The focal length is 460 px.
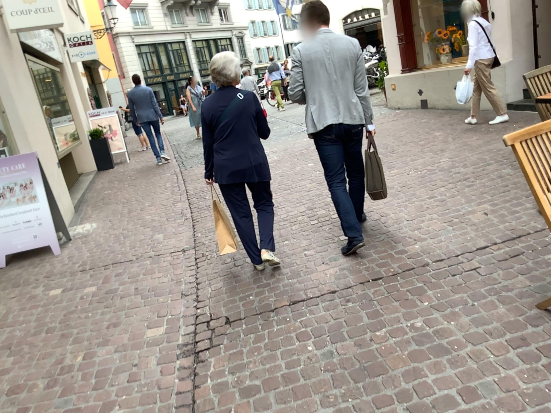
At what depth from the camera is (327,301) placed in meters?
2.84

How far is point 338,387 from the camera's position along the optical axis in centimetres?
211

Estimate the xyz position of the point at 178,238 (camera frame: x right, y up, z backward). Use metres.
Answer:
(-0.95, -0.33, -4.69)

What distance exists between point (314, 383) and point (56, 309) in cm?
232

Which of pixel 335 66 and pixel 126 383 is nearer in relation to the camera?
pixel 126 383

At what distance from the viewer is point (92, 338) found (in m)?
3.03

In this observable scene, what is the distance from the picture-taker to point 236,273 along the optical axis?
11.7 feet

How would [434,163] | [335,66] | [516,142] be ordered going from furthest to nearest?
[434,163] → [335,66] → [516,142]

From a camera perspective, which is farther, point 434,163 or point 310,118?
point 434,163

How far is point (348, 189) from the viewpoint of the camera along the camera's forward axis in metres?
3.37

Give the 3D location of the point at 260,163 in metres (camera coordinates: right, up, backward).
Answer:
(-0.07, 0.30, -3.21)

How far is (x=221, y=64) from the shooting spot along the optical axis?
3.00m

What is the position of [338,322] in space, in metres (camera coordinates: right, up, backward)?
(0.38, -0.66, -2.59)

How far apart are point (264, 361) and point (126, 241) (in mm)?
2918

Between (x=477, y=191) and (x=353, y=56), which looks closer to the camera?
(x=353, y=56)

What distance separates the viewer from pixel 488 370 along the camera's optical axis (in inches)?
78.0

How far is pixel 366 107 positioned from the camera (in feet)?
10.9

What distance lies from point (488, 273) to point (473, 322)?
1.66 feet

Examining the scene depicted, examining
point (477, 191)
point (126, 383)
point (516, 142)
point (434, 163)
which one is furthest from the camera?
point (434, 163)

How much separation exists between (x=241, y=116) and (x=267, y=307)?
1.28 metres

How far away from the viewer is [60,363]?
279 centimetres

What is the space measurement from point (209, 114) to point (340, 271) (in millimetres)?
1428

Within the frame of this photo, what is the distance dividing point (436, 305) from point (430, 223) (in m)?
1.13
